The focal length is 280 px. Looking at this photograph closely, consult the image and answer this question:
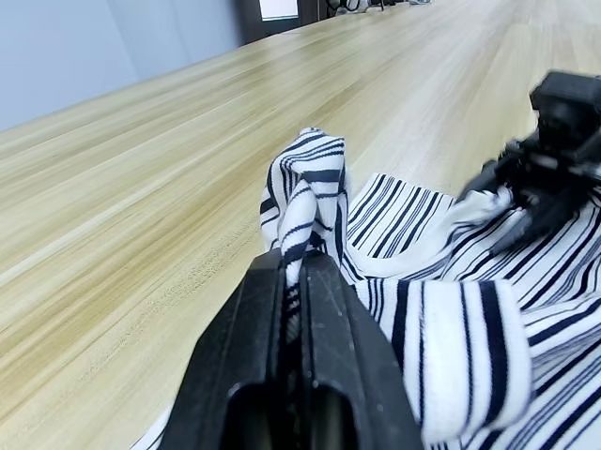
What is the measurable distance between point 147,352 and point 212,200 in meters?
0.17

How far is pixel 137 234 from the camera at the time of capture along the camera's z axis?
0.893 feet

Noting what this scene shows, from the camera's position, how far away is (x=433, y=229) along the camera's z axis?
0.23 m

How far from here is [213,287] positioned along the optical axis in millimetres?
218

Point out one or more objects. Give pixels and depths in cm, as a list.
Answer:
- striped cloth (306, 187): 9.6 cm

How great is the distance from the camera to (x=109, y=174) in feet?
1.22

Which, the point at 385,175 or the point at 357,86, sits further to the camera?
the point at 357,86

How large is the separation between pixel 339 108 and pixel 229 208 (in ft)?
0.96

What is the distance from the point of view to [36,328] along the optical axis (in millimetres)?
203

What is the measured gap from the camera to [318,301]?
6.7 cm

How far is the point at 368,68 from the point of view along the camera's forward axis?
63.4 cm

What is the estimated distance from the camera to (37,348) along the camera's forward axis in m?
0.19

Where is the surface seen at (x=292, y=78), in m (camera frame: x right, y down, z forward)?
(-0.026, -0.363, 0.632)

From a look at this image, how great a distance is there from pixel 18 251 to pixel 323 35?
1.13 m

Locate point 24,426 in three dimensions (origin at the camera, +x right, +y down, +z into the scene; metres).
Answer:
(-0.157, 0.104, 0.155)

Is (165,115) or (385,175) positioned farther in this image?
(165,115)

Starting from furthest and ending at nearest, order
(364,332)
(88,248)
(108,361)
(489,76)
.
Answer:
(489,76) → (88,248) → (108,361) → (364,332)

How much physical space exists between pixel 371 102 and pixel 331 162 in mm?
434
